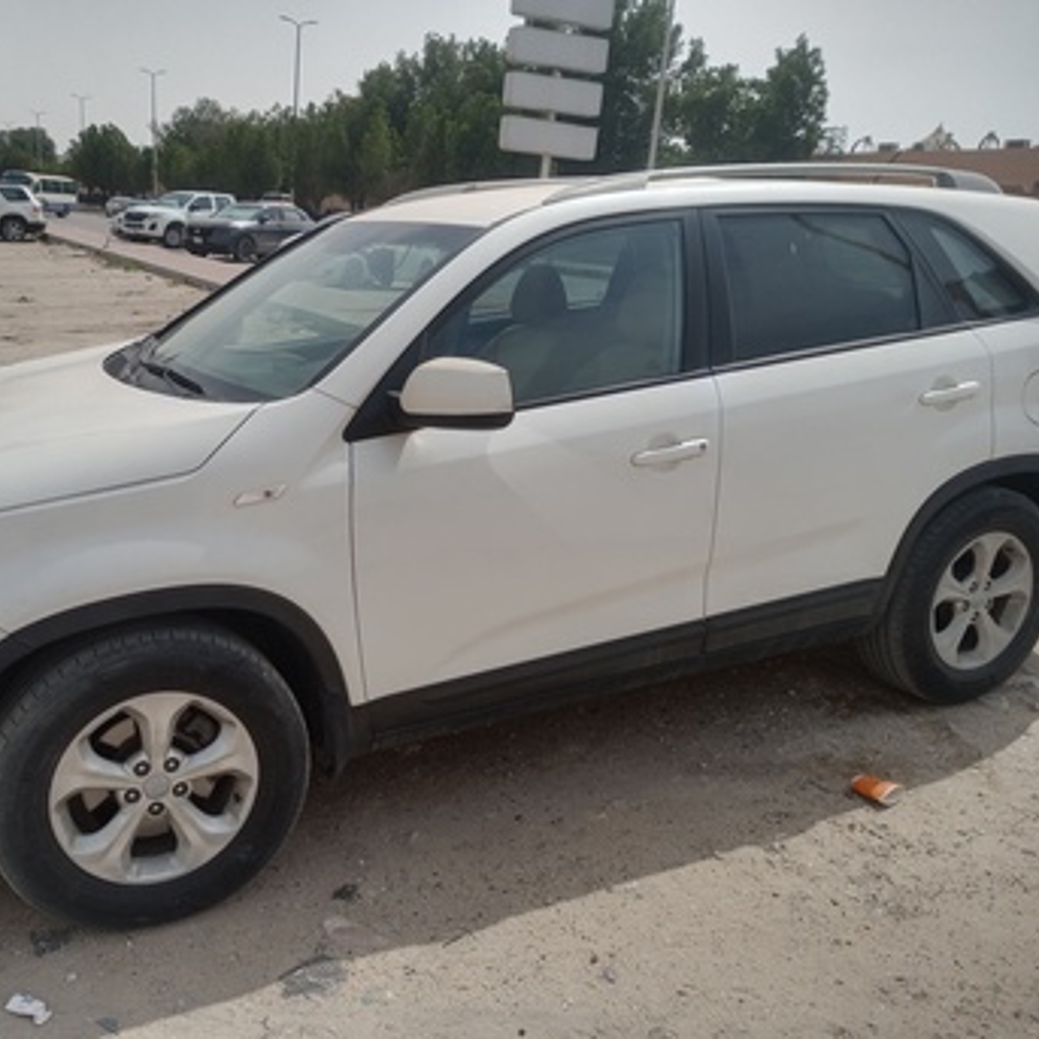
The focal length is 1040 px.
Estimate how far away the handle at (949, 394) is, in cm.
299.1
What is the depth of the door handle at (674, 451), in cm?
260.6
